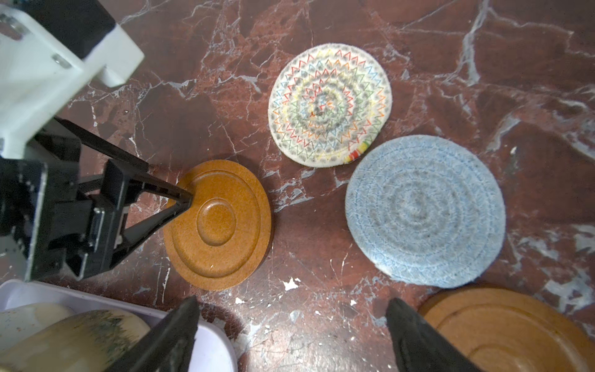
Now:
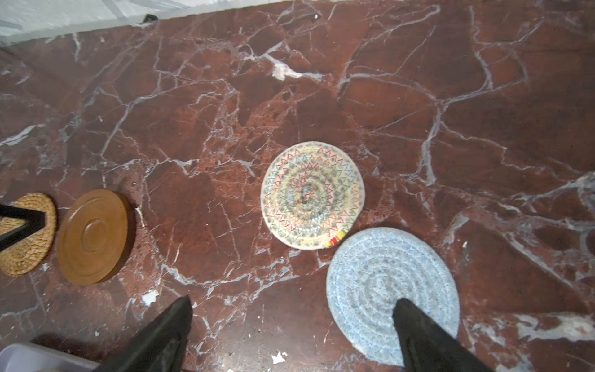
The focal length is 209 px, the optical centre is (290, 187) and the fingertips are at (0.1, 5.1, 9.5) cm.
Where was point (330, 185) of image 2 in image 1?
[350, 92]
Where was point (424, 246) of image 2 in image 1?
[463, 152]
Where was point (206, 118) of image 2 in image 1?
[203, 32]
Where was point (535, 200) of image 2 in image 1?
out of view
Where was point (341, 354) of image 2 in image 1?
[361, 278]
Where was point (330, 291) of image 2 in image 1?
[349, 210]
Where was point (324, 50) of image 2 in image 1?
out of view
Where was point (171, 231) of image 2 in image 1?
[169, 159]
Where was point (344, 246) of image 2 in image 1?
[367, 159]
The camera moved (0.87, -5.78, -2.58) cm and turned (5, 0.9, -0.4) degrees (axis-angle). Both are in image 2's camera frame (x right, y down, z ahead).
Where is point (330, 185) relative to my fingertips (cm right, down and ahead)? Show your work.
In image 1: (350, 92)
Lens distortion: small, but non-square pixels can throw off triangulation
Depth ≈ 21.5 cm
Right of the camera = (x - centre x) × depth / focal length = (330 - 290) × 21.5 / 209 = 4.1 cm
Down from the camera = (y - centre y) × depth / focal length = (185 - 187) × 21.5 / 209 = -0.2 cm
From the fingertips = (right, down, depth) - fingertips = (4.1, -0.2, 21.5) - (0.1, 5.1, 9.5) = (4.0, -5.3, 12.0) cm
Would closing now pinch that exact spot? no
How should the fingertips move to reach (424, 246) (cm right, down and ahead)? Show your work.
In image 1: (463, 152)
Lens distortion: small, but non-square pixels can throw off triangulation
Depth ≈ 18.4 cm
Right of the camera ≈ 11.8 cm
Down from the camera ≈ 4.8 cm
From the fingertips = (right, down, depth) - fingertips = (11.8, 4.8, 18.4) - (0.1, 5.1, 9.5) = (11.7, -0.3, 8.9) cm
Would closing now pinch that exact spot? no
